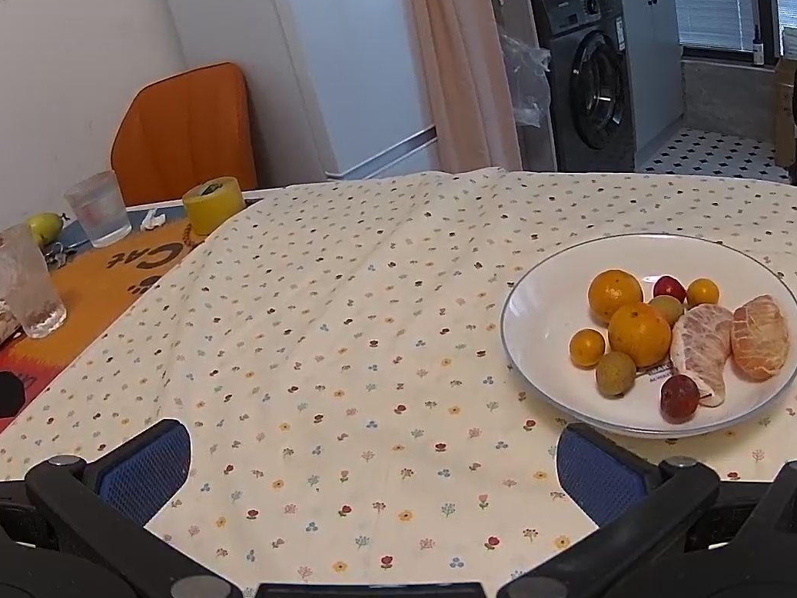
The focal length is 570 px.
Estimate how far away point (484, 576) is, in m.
0.256
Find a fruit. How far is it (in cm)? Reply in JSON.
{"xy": [612, 289], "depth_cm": 37.1}
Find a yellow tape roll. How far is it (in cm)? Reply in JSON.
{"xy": [210, 202], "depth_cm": 72.0}
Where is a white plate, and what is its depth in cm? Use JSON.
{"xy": [548, 303], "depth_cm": 40.1}
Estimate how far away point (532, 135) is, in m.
1.683
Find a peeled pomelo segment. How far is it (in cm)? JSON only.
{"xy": [702, 333], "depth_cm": 32.7}
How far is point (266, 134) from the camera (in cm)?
132.5
